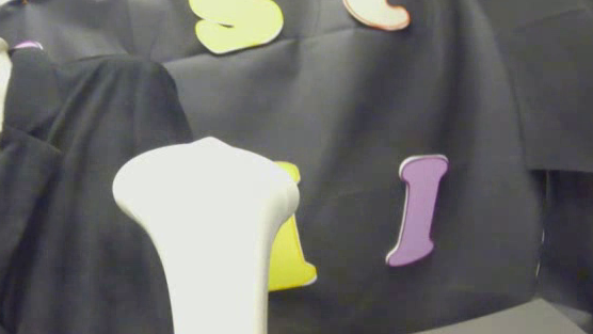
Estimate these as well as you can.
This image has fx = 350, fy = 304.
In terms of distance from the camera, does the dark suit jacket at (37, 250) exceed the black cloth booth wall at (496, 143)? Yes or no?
No.
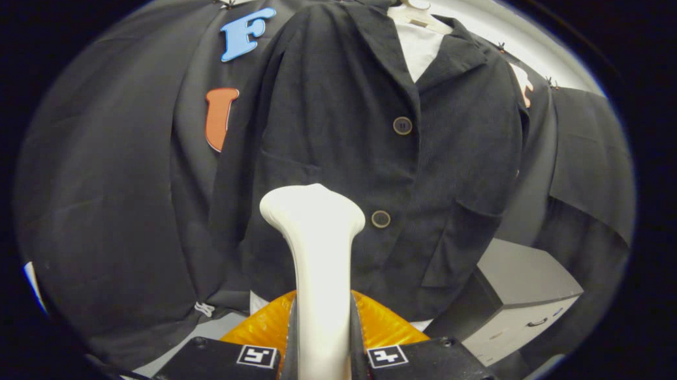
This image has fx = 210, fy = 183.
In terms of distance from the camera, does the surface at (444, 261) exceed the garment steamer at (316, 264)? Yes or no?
Yes.
